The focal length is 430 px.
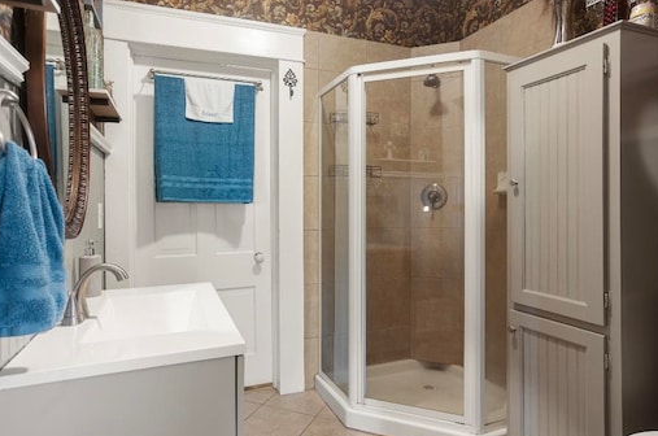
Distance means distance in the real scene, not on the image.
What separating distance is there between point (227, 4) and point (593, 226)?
207cm

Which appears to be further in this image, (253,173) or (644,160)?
(253,173)

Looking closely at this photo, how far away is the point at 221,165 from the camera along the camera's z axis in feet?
7.67

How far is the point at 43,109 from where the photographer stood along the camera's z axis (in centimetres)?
95

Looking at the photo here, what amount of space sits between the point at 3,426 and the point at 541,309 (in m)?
1.62

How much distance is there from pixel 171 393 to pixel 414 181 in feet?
6.19

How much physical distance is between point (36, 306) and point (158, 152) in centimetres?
171

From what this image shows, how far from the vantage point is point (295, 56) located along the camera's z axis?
246 cm

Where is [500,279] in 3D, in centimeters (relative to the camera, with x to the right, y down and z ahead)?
(79, 28, 198)

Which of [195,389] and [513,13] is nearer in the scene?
[195,389]

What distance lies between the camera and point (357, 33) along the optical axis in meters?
2.67

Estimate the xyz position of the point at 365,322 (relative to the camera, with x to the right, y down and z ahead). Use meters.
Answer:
(0.19, 0.54, 2.25)

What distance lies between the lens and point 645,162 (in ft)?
4.63

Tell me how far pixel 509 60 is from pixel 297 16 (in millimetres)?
1218

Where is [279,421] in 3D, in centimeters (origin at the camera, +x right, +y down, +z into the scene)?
(-25, 102, 216)

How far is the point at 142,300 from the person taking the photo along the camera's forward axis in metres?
1.48

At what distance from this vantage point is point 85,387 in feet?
2.10

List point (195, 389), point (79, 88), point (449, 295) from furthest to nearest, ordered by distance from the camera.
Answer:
1. point (449, 295)
2. point (79, 88)
3. point (195, 389)

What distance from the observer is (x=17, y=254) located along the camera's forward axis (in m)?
0.64

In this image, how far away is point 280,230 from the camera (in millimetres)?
2443

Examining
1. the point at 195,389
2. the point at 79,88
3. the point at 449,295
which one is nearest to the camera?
the point at 195,389

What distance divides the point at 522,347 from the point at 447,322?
511mm

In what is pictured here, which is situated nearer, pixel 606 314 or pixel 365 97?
pixel 606 314
